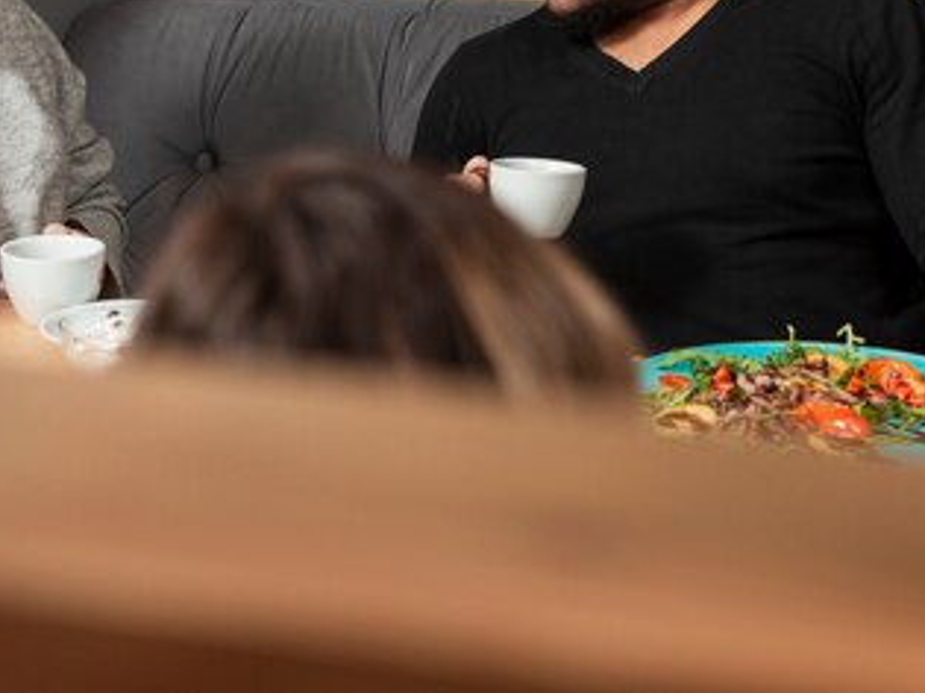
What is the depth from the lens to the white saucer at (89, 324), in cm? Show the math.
Edges: (38, 326), (136, 320)
Real span across the view ≈ 7.6 cm
Span in the image = sqrt((136 - 38)^2 + (326 - 320)^2) = 98 px
Focal length ≈ 2600 px
Depth = focal length * real span / span in the image = 2600 * 7.6 / 98 = 201.6 cm
